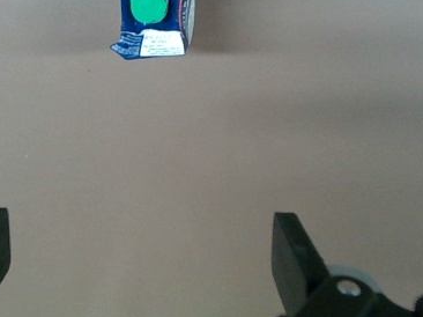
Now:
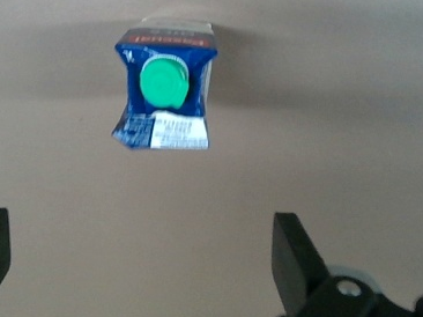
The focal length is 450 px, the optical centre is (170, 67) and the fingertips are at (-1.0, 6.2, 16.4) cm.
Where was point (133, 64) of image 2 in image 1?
out of view
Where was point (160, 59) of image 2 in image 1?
out of view
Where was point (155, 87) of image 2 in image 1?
[141, 8]
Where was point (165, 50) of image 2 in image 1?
out of view
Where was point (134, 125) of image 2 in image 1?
[127, 39]
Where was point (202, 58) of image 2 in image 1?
out of view
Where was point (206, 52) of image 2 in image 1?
out of view
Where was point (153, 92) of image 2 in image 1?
[140, 12]
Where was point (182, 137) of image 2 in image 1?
[164, 46]
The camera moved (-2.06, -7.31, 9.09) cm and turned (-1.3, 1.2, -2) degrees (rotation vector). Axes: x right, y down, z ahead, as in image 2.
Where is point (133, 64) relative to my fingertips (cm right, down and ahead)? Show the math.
In image 1: out of view, so can't triangulate
Depth ≈ 30.6 cm
Right of the camera = (x − centre x) × depth ÷ focal length = (133 − 170) × 30.6 ÷ 450 = -2.5 cm
Down from the camera = (y − centre y) × depth ÷ focal length = (64 − 67) × 30.6 ÷ 450 = -0.2 cm
Offset = (right, down, depth) − fingertips = (-2.5, -0.2, 30.6) − (-1.0, 6.2, 16.4) = (-1.5, -6.4, 14.2) cm
Would closing now pinch that exact spot? no
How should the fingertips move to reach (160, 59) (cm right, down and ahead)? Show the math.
In image 1: out of view, so can't triangulate
Depth ≈ 29.4 cm
Right of the camera = (x − centre x) × depth ÷ focal length = (160 − 170) × 29.4 ÷ 450 = -0.7 cm
Down from the camera = (y − centre y) × depth ÷ focal length = (59 − 67) × 29.4 ÷ 450 = -0.5 cm
Offset = (right, down, depth) − fingertips = (-0.7, -0.5, 29.4) − (-1.0, 6.2, 16.4) = (0.3, -6.7, 13.0) cm
Would closing now pinch that exact spot? no
